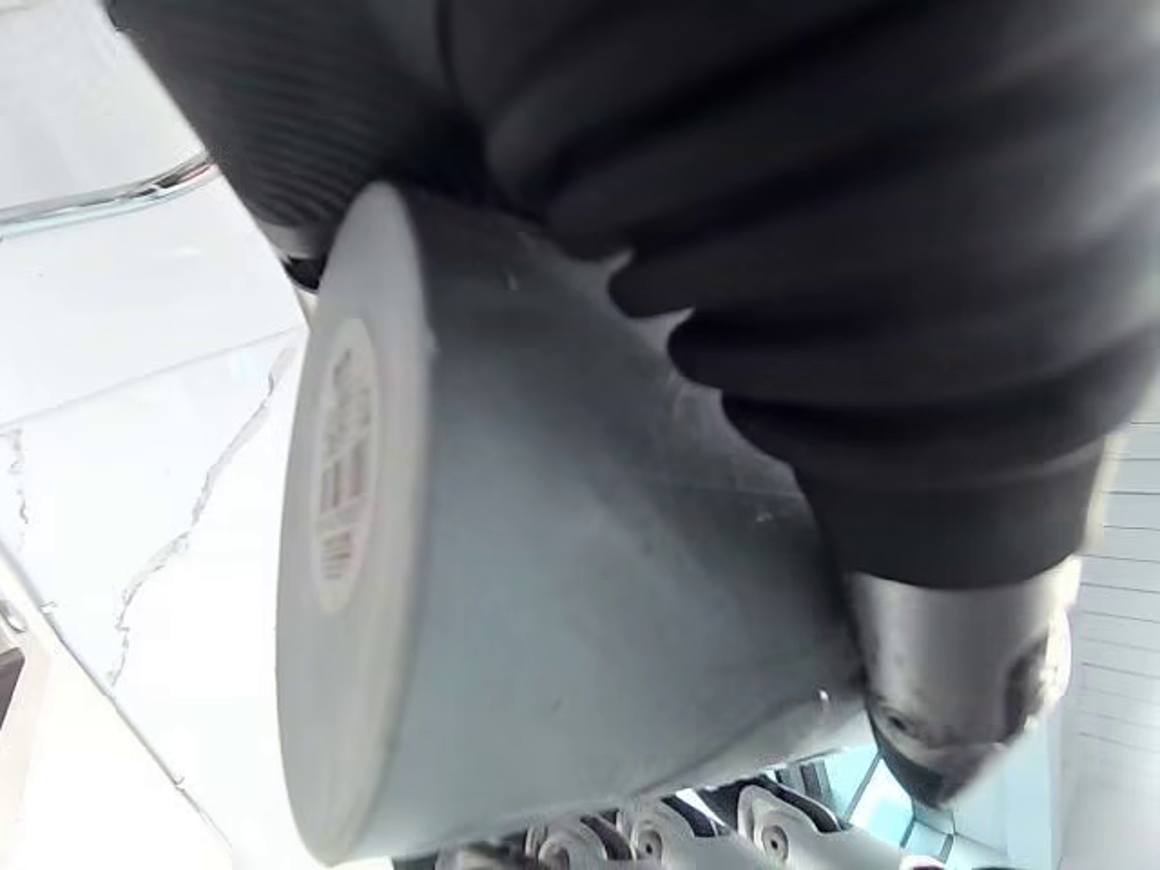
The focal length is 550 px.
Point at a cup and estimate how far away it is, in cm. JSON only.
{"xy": [542, 597], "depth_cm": 6.5}
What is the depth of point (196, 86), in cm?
6.8
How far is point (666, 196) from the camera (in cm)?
5.4
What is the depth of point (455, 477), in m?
0.061
